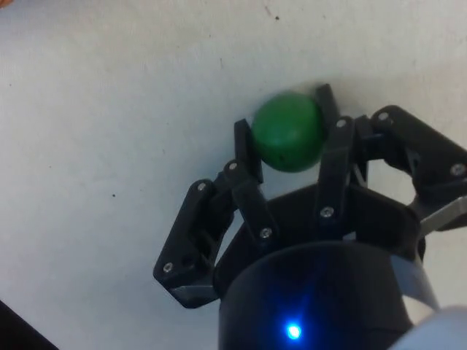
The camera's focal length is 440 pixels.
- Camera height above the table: 23.2 cm
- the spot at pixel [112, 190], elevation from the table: 0.0 cm
